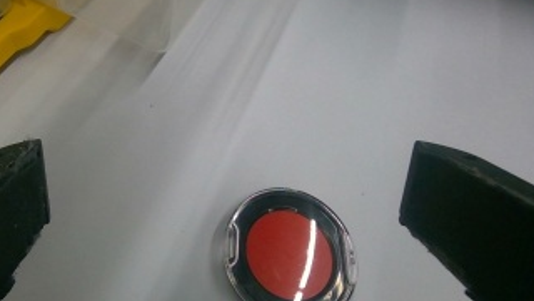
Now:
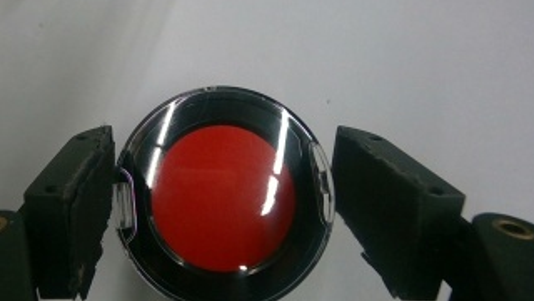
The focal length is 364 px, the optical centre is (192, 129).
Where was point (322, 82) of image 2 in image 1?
[359, 178]
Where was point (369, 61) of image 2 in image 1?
[397, 167]
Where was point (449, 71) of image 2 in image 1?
hidden
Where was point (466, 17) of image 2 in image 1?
[476, 145]
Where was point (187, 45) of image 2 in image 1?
[257, 136]
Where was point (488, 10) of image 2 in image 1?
[495, 142]
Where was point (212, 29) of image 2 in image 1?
[276, 126]
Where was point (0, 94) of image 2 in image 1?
[118, 151]
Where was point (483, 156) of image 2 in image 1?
hidden
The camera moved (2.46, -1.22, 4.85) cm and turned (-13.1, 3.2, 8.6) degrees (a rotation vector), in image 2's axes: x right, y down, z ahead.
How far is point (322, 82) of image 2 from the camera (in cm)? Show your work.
In image 1: (359, 178)
Lens distortion: small
Corrected for the turn = (359, 178) rotated by (13.1, -3.2, -8.6) degrees = (335, 71)
Disparity in x = 335 - 322 = 13 px
Pixels from centre = 335 - 192 = 143 px
Depth = (focal length * move right - pixels from centre * move ahead) / disparity = (364 * 2.46 - 143 * 4.85) / 13 = (895.44 - 693.55) / 13 = 201.89 / 13 = 15.5 cm
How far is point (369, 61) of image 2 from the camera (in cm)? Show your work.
In image 1: (397, 167)
Lens distortion: small
Corrected for the turn = (397, 167) rotated by (13.1, -3.2, -8.6) degrees = (370, 55)
Disparity in y = 55 - 61 = -6 px, too small to triangulate
Depth by eye: about 16.3 cm
